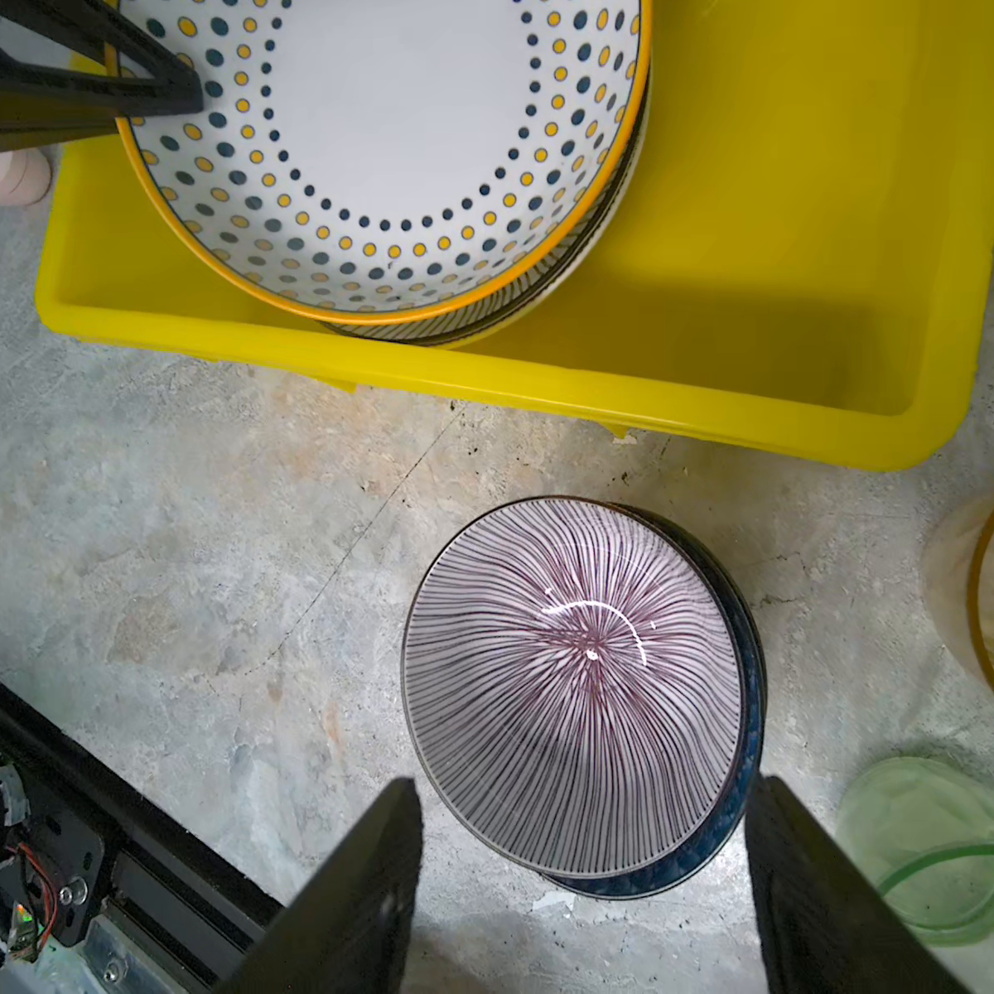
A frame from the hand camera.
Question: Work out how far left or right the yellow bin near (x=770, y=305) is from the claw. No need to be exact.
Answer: right 0.09 meters

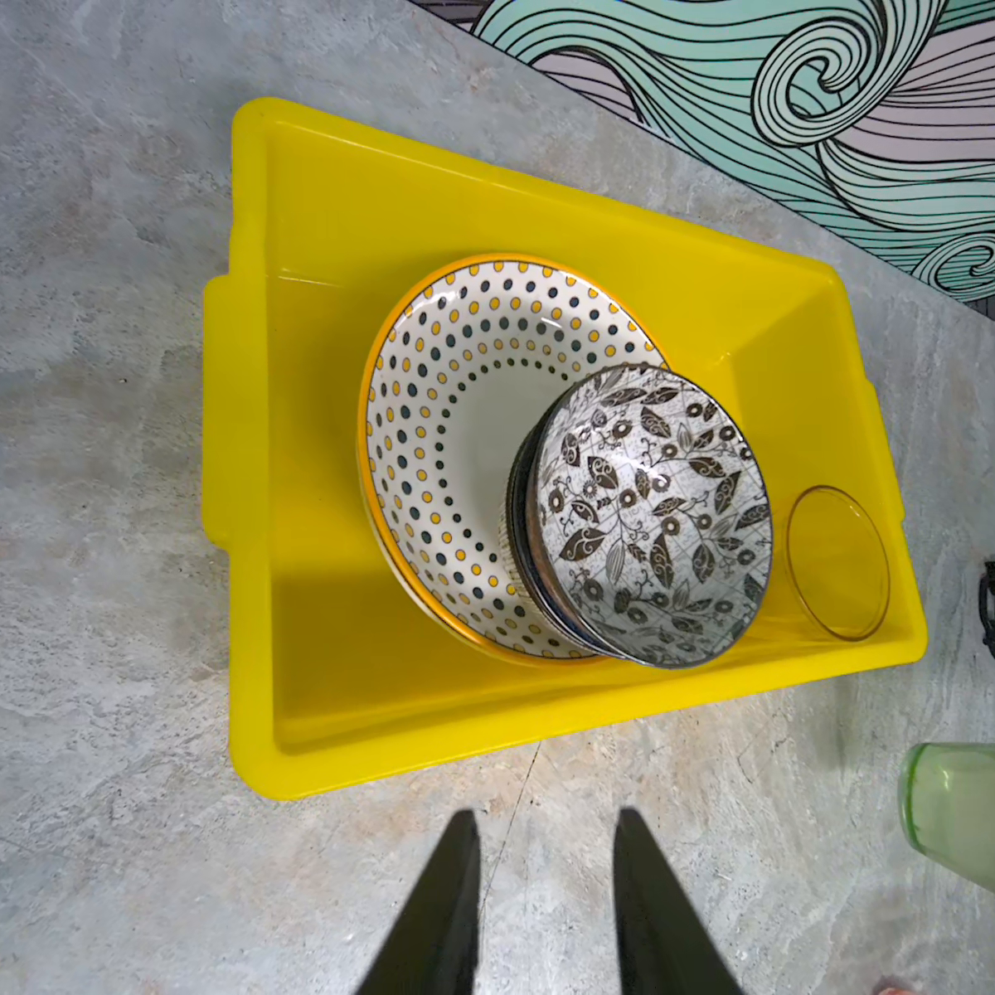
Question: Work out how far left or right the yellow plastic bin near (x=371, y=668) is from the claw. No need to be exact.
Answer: left 0.08 meters

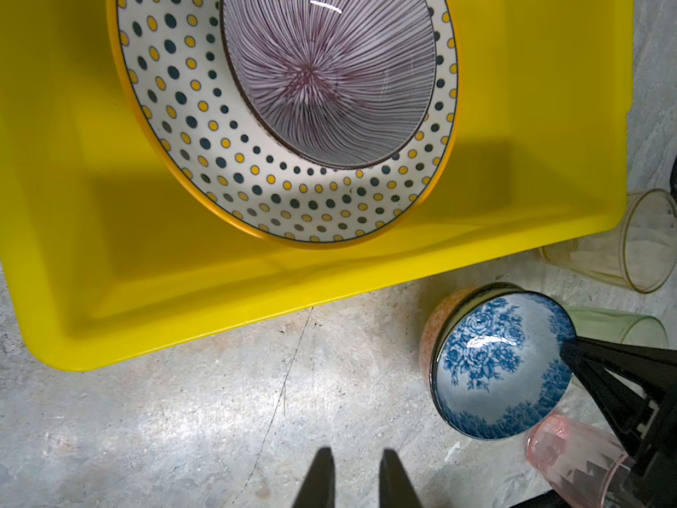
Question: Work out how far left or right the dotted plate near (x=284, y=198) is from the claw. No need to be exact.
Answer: left 0.04 meters

